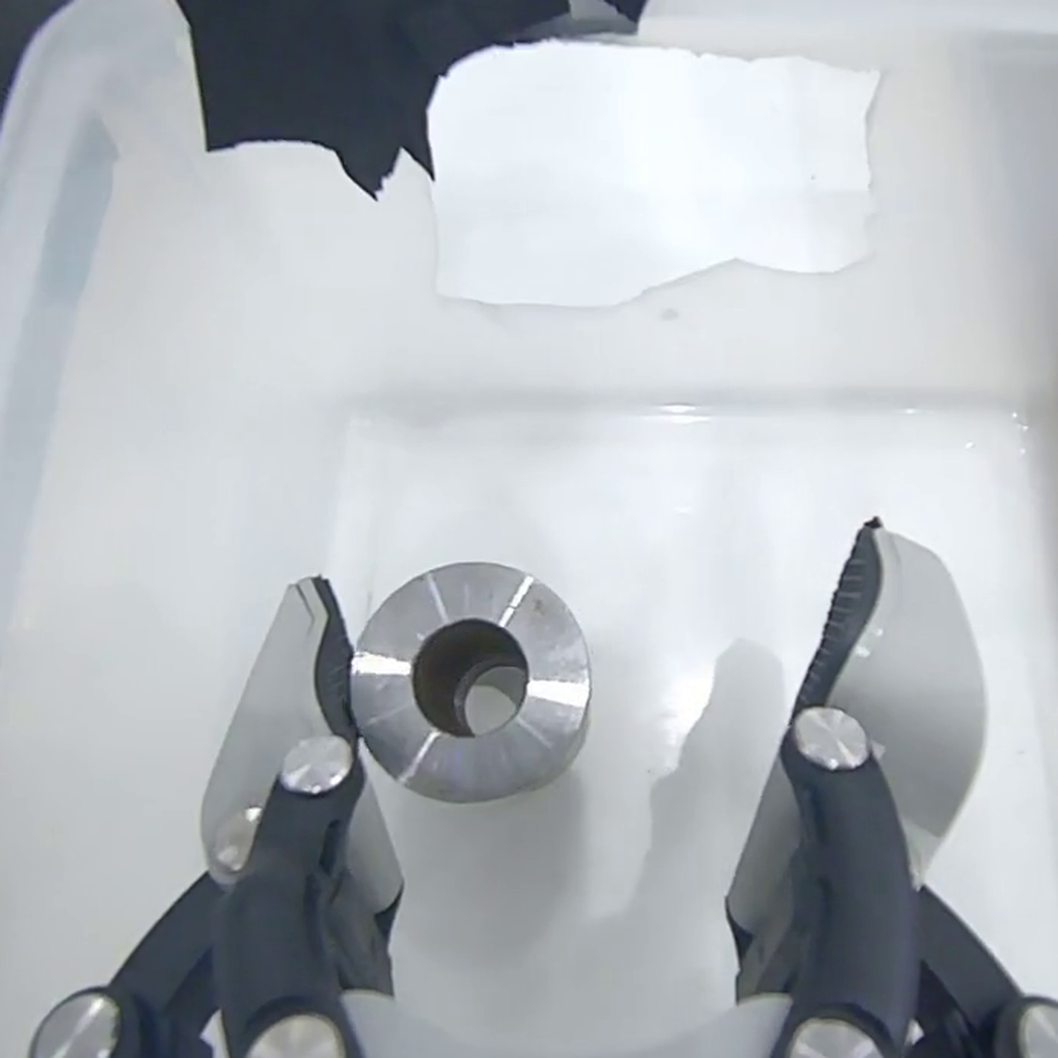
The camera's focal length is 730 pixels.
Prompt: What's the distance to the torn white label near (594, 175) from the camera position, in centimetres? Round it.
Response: 12 cm

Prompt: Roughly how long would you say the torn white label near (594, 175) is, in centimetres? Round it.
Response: 7 cm

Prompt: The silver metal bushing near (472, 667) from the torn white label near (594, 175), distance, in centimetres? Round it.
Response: 8 cm

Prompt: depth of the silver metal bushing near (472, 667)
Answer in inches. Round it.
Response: 5 in

